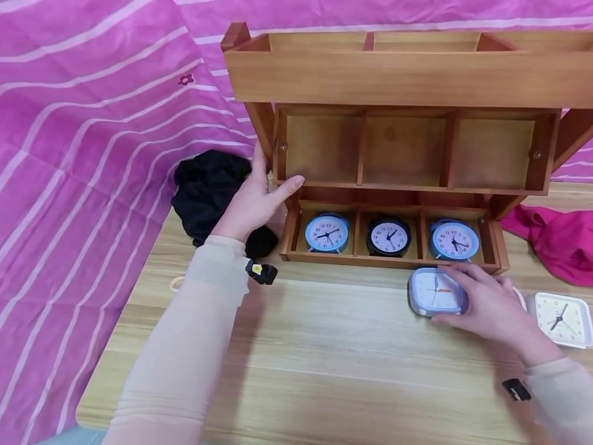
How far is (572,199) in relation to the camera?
0.57 metres

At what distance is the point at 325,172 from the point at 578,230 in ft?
1.44

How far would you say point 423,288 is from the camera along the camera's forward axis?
1.600 feet

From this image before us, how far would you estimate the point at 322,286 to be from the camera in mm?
565

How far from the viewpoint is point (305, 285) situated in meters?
0.57

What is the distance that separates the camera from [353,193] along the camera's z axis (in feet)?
2.06

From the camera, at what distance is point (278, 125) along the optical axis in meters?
0.44

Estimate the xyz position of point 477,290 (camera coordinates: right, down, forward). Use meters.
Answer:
(0.272, 0.113, 0.403)

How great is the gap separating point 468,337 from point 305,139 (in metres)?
0.47

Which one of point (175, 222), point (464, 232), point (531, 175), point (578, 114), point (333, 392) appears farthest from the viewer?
point (175, 222)

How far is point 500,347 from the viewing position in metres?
0.46

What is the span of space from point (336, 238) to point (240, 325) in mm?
255

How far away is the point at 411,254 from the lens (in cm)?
55.7

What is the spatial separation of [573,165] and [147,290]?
0.93 metres

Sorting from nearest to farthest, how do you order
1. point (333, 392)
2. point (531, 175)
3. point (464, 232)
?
point (531, 175)
point (333, 392)
point (464, 232)

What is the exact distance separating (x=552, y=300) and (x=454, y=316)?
200 millimetres

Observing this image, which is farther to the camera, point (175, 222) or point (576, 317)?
point (175, 222)

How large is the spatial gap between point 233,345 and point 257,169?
1.146 feet

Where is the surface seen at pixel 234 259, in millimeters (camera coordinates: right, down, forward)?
(-77, 52, 378)

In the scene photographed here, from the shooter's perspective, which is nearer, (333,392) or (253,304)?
(333,392)

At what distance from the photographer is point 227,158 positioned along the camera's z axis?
676 millimetres

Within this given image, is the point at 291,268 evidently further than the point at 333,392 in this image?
Yes

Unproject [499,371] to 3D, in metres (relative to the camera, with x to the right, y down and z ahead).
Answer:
(0.334, 0.274, 0.438)
